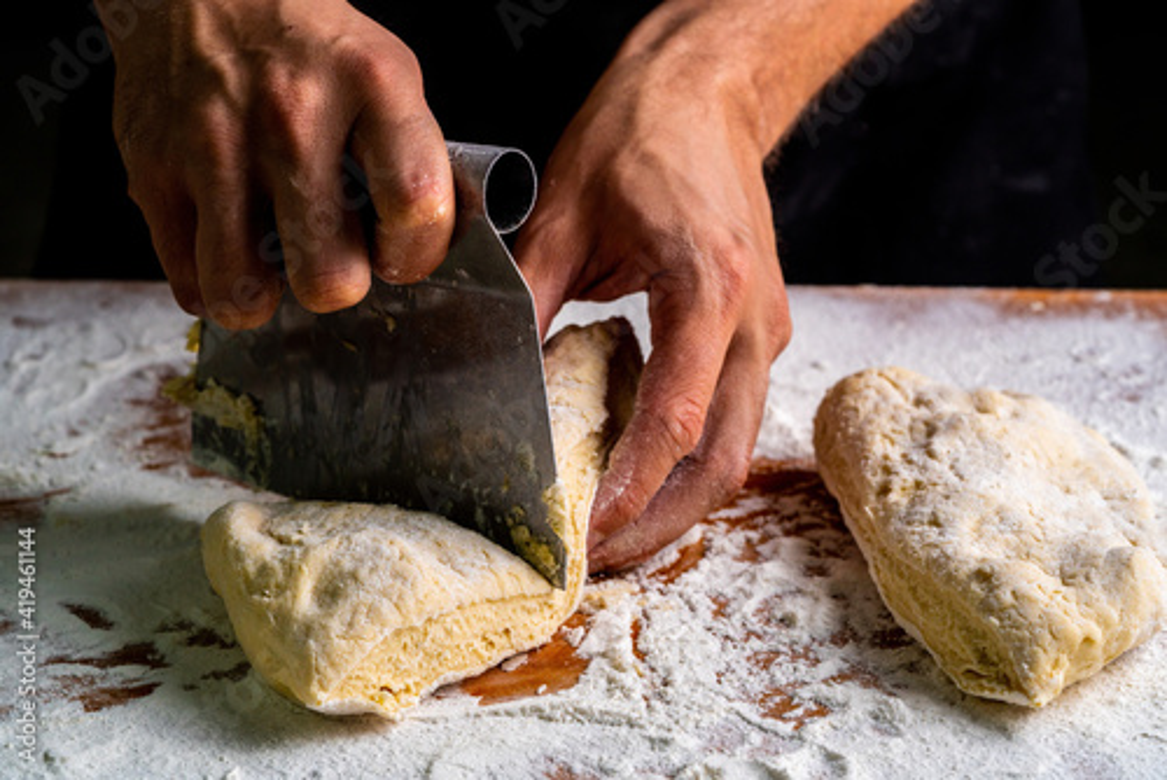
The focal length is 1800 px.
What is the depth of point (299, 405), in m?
0.611
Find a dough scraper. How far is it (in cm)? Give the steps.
Pixel: (402, 386)
Endpoints: (206, 465), (533, 325)
Apparent size = sqrt((533 - 206)^2 + (465 - 325)^2) = 356 px
Real size: about 11.4 cm
Depth = focal length * real size / apparent size = 1800 * 11.4 / 356 = 57.6 cm
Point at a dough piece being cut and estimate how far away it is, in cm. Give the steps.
Pixel: (414, 563)
Endpoints: (255, 666), (633, 391)
Apparent size = sqrt((633 - 255)^2 + (666 - 391)^2) = 467 px
Real size: about 14.3 cm
Depth = focal length * real size / apparent size = 1800 * 14.3 / 467 = 55.1 cm
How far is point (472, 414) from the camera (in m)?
0.565
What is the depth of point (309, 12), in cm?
55.7
